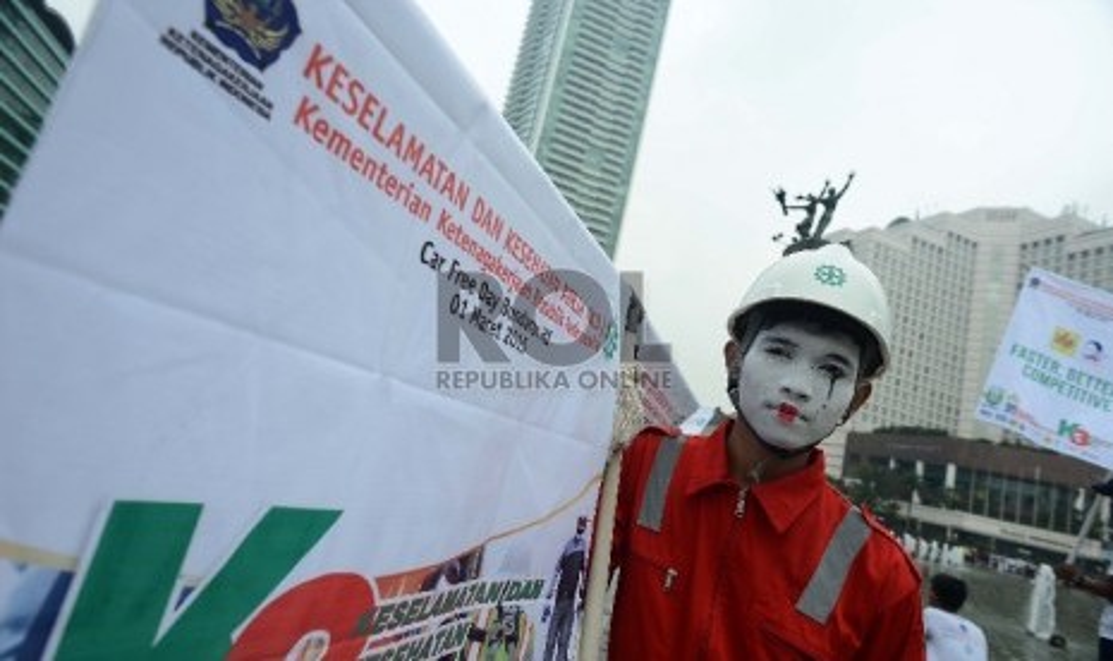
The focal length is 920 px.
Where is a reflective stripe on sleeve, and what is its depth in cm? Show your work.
Pixel: (834, 568)
Endpoints: (810, 616), (860, 513)
Size in pixels = sqrt((860 - 810)**2 + (616 - 513)**2) = 114 px
Physical size ~ 17.6 cm
Depth = focal length * physical size / size in pixels = 920 * 17.6 / 114 = 142.0 cm
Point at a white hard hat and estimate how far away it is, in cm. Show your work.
Pixel: (824, 290)
Endpoints: (757, 276), (886, 302)
Size in pixels = sqrt((886 - 757)**2 + (302 - 276)**2) = 132 px
Physical size ~ 21.0 cm
Depth = focal length * physical size / size in pixels = 920 * 21.0 / 132 = 146.4 cm
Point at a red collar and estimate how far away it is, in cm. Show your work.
Pixel: (767, 492)
Endpoints: (685, 453), (817, 496)
Size in pixels = sqrt((817 - 685)**2 + (496 - 453)**2) = 139 px
Physical size ~ 22.4 cm
Depth = focal length * physical size / size in pixels = 920 * 22.4 / 139 = 148.3 cm
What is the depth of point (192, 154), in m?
0.799
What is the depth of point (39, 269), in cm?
72.6
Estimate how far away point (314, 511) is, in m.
0.942
